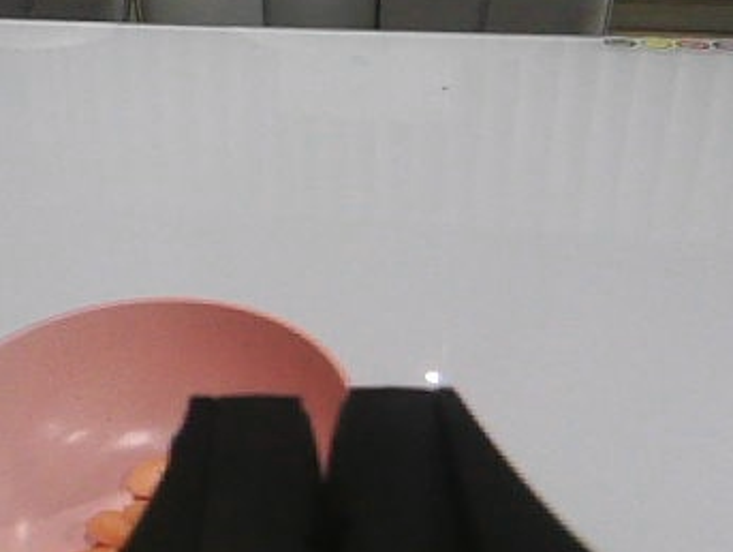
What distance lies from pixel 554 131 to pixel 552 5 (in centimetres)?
37.6

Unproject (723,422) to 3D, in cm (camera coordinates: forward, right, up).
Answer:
(44.2, 14.2, -5.8)

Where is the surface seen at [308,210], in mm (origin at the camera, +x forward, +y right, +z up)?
(587, -32, 36)

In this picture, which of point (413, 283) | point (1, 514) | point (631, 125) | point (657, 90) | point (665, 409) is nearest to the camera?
point (1, 514)

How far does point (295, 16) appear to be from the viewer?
1.131 meters

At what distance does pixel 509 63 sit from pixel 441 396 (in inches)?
28.80

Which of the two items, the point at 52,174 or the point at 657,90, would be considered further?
the point at 657,90

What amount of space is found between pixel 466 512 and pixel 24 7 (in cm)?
115.0

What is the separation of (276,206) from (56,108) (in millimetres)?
215

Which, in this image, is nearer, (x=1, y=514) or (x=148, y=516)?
(x=148, y=516)

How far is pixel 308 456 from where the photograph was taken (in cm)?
10.0

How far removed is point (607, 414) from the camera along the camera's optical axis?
0.443 metres

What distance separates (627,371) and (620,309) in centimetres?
5.0

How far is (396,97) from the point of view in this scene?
29.37 inches

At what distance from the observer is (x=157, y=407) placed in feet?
1.290

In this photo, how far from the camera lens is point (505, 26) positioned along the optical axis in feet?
3.532

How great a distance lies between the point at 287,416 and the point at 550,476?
0.316 metres

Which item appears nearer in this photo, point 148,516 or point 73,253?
point 148,516

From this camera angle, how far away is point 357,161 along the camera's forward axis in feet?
2.131

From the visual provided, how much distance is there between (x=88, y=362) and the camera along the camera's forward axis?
15.14 inches

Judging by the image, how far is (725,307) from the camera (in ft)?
1.700

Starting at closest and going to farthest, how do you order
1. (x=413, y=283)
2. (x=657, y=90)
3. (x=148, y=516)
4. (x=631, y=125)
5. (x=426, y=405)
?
(x=148, y=516), (x=426, y=405), (x=413, y=283), (x=631, y=125), (x=657, y=90)

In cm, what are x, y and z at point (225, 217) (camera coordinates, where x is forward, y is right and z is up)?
(57.9, -7.8, 3.2)
